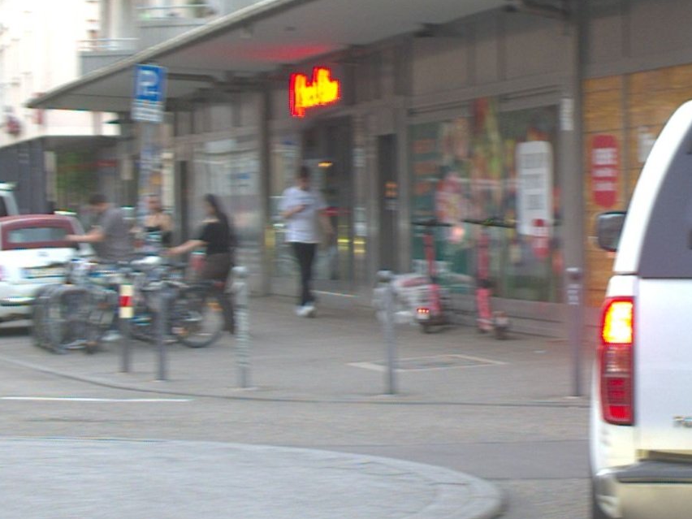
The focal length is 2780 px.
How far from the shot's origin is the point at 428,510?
12222 millimetres

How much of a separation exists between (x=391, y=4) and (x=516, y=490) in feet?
56.7

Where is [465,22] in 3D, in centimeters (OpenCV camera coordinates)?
(135, -267, 3146)

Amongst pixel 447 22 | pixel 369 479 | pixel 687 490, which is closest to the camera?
pixel 687 490

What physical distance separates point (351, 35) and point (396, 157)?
5.44ft

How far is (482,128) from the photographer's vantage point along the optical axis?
3088 cm

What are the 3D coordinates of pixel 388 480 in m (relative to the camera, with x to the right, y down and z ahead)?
(0.21, 1.07, 13.54)

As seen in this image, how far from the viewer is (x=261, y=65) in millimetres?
41562

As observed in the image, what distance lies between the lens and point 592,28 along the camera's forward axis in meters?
26.6

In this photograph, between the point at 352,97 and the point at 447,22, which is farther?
the point at 352,97

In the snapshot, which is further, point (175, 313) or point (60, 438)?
point (175, 313)

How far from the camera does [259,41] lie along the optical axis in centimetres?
3627

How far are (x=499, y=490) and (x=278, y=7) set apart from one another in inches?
958

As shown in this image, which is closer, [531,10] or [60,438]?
[60,438]

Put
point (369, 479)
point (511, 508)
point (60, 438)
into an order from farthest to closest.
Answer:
point (60, 438), point (369, 479), point (511, 508)

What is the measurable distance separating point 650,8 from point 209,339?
664 centimetres

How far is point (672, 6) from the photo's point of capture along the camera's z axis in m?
24.6

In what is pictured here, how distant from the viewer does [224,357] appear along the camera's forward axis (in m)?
26.9

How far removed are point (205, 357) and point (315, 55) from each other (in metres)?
12.4

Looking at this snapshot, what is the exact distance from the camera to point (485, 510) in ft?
40.0

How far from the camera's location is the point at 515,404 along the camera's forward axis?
20.2 metres

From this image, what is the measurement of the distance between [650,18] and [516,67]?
15.3 ft

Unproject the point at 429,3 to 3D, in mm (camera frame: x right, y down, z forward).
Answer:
(874, -2677, 29255)
